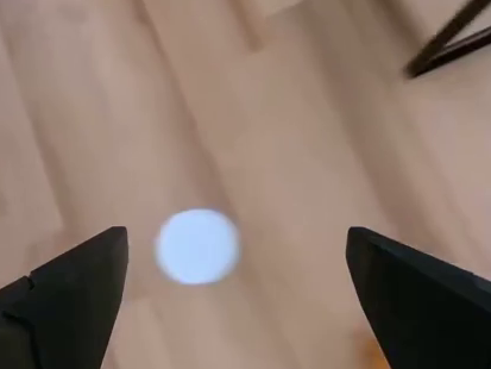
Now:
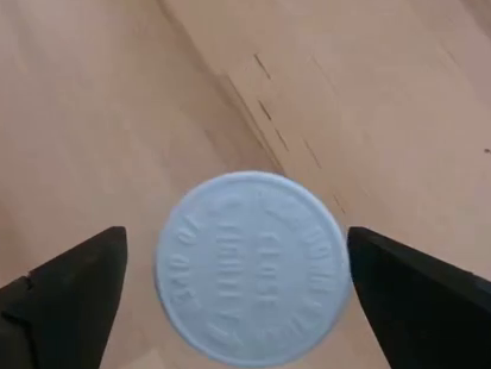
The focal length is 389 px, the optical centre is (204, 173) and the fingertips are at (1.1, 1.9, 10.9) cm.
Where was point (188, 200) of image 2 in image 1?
[175, 218]
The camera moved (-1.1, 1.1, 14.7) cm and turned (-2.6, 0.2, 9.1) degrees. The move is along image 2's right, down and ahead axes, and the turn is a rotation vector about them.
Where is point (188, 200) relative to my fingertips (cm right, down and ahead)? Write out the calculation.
Match in image 1: (175, 218)
Lens distortion: small
Corrected for the turn = (175, 218) rotated by (2.6, -0.2, -9.1) degrees = (180, 204)
Shift in x = 180 - 188 = -8 px, too small to triangulate
Depth by eye: about 8.9 cm
Right of the camera = (x - centre x) * depth / focal length = (188 - 204) * 8.9 / 389 = -0.4 cm
Down from the camera = (y - centre y) * depth / focal length = (200 - 173) * 8.9 / 389 = 0.6 cm
Offset = (right, down, depth) - fingertips = (-0.4, 0.6, 8.9) - (1.1, 1.9, 10.9) = (-1.5, -1.3, -2.0) cm
Is that point where the fingertips would close? no
